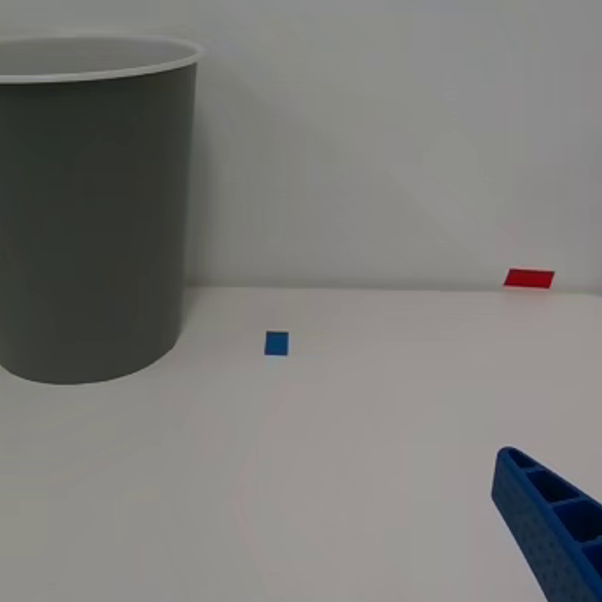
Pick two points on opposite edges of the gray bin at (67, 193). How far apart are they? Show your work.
Actual size ≈ 28.4 cm
Opposite edges: (49, 37), (49, 382)
Size in pixels = 382 − 37 = 345 px
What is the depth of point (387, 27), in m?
0.561
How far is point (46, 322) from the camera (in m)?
0.489
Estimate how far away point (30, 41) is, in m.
0.565
